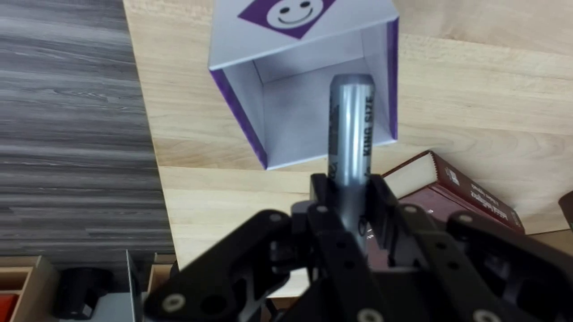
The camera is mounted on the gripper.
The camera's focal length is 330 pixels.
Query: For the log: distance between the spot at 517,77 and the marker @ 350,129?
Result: Roughly 20.9 centimetres.
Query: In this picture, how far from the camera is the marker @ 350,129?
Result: Roughly 14.7 centimetres.
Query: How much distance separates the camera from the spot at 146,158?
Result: Roughly 172.4 centimetres.
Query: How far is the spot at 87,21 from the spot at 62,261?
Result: Roughly 232.8 centimetres.
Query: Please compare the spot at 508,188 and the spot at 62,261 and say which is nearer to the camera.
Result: The spot at 508,188.
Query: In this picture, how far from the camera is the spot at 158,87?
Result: Roughly 24.7 centimetres.
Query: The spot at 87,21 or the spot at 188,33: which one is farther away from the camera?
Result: The spot at 87,21.
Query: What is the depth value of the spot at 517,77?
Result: Roughly 26.9 centimetres.
